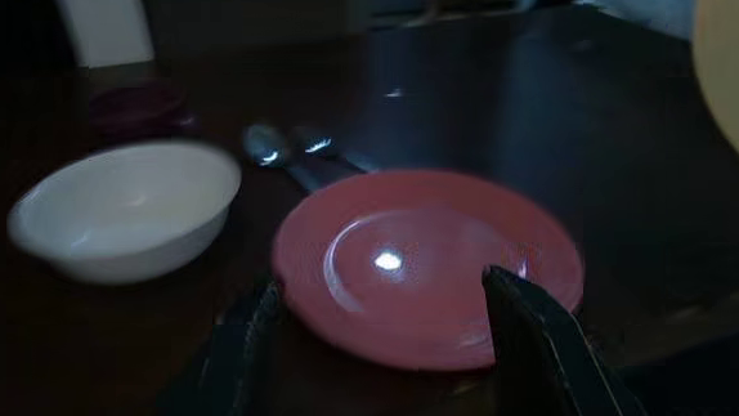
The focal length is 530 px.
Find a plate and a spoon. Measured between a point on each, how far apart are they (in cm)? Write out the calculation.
Plate: pixel (383, 254), depth ≈ 37.3 cm
Spoon: pixel (265, 144), depth ≈ 52.1 cm
Gap in the image plane ≈ 14.3 cm
Depth gap = 52.1 - 37.3 = 14.8 cm
Distance = sqrt(gap in the image plane^2 + depth gap^2) = sqrt(14.3^2 + 14.8^2) = 20.6 cm
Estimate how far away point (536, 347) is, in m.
0.081
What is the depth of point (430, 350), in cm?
29.6
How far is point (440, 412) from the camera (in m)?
0.280
